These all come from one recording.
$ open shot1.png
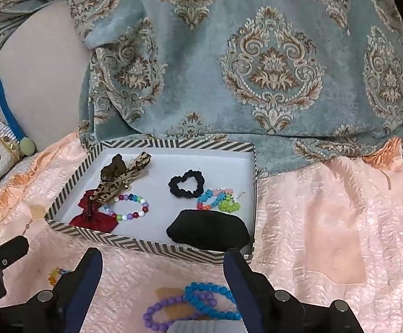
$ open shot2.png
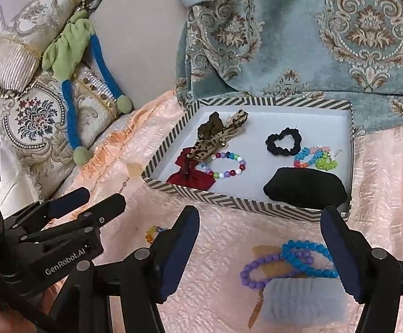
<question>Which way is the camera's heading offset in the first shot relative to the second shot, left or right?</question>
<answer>right</answer>
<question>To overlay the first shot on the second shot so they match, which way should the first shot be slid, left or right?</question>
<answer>right</answer>
